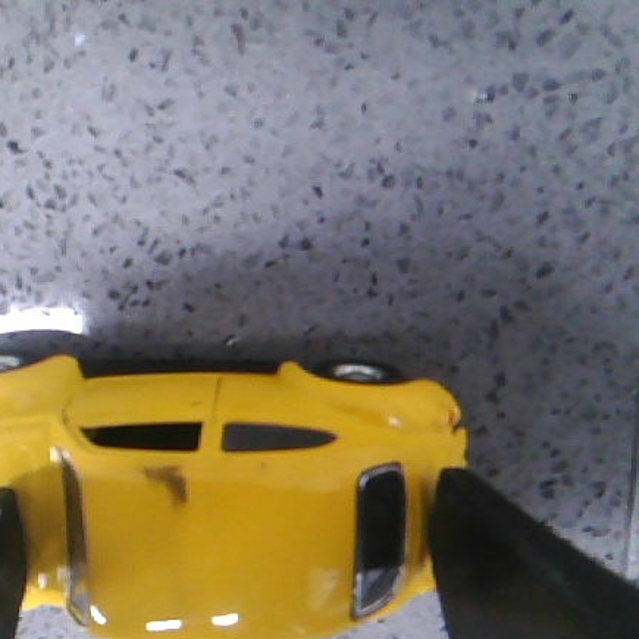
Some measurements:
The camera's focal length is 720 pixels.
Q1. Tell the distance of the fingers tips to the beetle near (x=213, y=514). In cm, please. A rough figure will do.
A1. Approx. 1 cm

